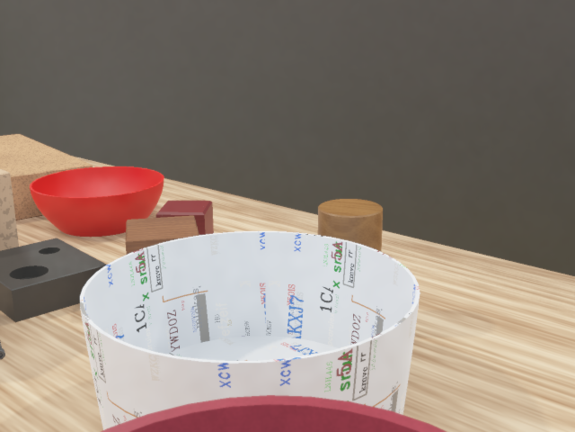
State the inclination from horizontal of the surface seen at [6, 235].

90°

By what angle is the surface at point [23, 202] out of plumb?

0°

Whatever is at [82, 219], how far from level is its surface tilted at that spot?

62°

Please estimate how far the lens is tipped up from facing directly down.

73°

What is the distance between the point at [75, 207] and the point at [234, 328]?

19 cm

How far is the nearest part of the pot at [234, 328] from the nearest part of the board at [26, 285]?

8 cm

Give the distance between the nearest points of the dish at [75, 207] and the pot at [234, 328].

17 cm

